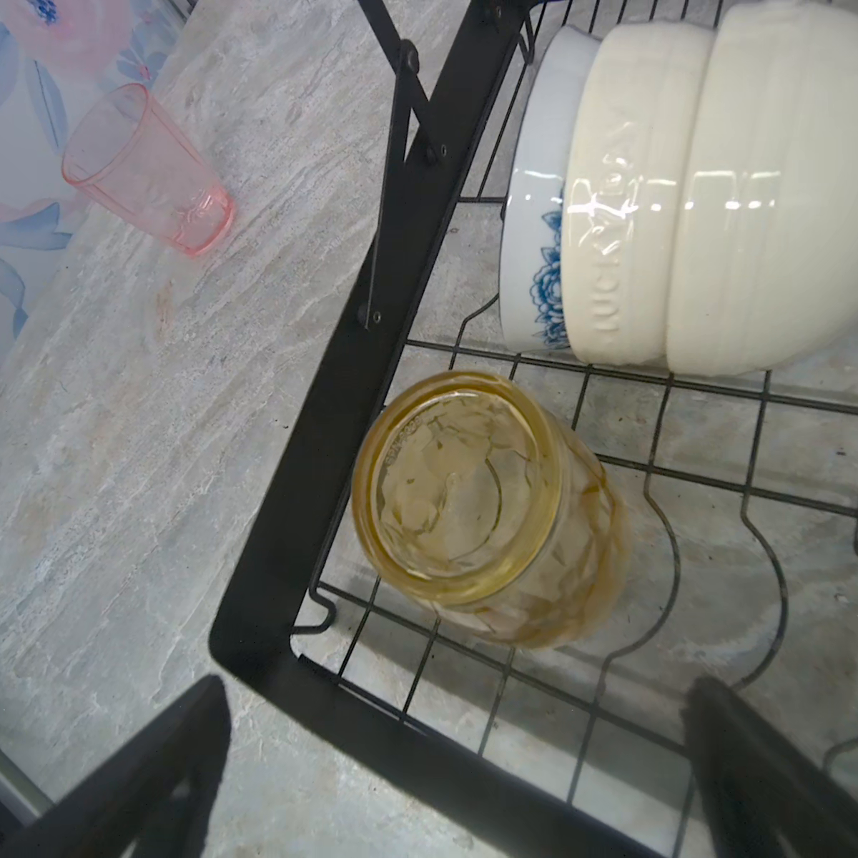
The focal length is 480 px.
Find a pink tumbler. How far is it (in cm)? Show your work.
Location: (130, 159)
Edge pixels: (110, 209), (190, 144)
Size in the image = √((190 - 110)² + (209 - 144)²) = 103 px
Real size ≈ 7.2 cm
Distance from the camera = focal length × real size / size in the image = 480 × 7.2 / 103 = 33.6 cm
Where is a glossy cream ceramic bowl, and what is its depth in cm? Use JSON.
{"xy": [826, 135], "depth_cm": 12.4}
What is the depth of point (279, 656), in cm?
21.7
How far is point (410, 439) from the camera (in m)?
0.14
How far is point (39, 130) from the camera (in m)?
0.53
